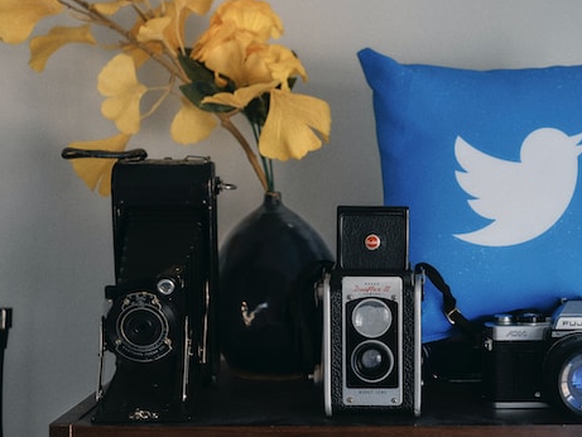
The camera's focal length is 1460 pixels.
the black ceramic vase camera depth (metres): 1.23
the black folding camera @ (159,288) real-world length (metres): 0.21
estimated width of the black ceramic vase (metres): 0.08
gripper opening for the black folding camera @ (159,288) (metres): 0.09
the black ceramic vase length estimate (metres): 0.16
